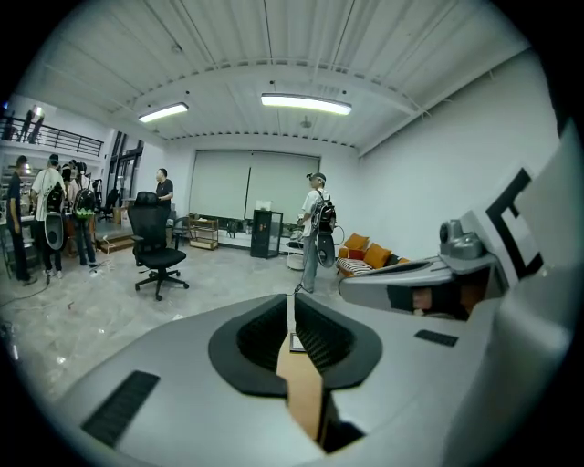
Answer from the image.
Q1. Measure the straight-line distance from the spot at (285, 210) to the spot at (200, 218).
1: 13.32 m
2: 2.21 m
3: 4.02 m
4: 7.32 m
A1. 2

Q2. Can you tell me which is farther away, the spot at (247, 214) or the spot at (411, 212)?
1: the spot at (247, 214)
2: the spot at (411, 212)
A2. 1

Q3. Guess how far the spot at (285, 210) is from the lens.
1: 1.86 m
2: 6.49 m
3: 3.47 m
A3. 3

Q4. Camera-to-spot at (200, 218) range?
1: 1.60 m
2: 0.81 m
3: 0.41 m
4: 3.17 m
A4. 4

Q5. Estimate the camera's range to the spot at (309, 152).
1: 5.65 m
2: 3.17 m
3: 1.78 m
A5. 2

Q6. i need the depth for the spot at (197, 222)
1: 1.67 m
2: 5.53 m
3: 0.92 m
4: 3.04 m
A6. 4

